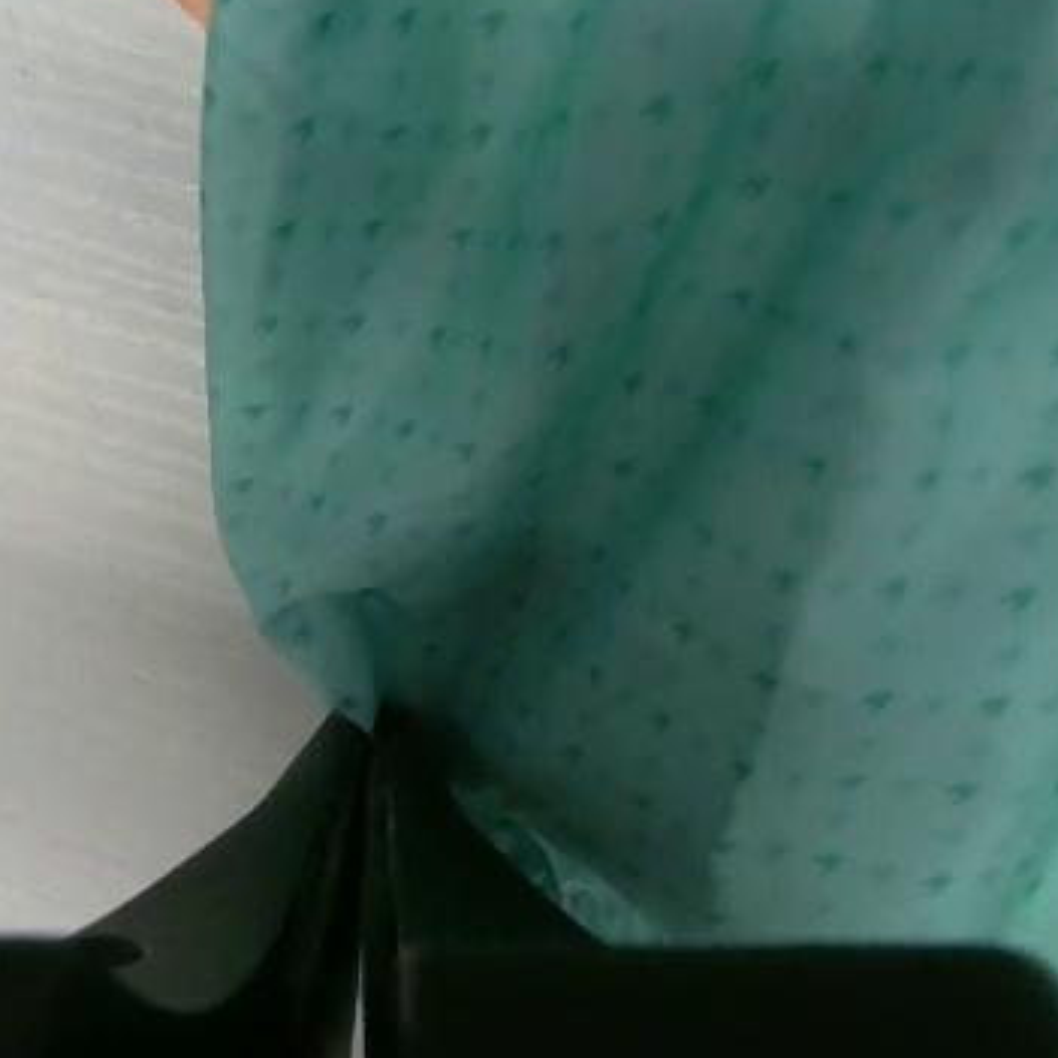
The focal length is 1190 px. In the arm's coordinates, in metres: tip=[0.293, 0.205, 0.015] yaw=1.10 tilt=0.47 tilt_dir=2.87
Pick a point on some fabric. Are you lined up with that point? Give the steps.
Fabric: pixel (800, 302)
Spot straight below the gripper: (375, 728)
Gap right in the picture: about 0.044 m
Gap up in the picture: about 0.056 m
Picture right, in the arm's axes = (cos(yaw), sin(yaw)) = (cos(1.10), sin(1.10)) = (0.454, 0.891)
Picture up, in the arm's axes = (-sin(yaw), cos(yaw)) = (-0.891, 0.454)
Move = gap right * picture right + gap up * picture up = 0.044 * (0.454, 0.891) + 0.056 * (-0.891, 0.454) = (-0.030, 0.065) m
Goal = tip + move = (0.293, 0.205) + (-0.030, 0.065) = (0.263, 0.270) m
Distance to move = sqrt((-0.030)^2 + 0.065^2) = 0.072 m
Lined up (within 0.02 m)? 0.072 >= 0.02, so no
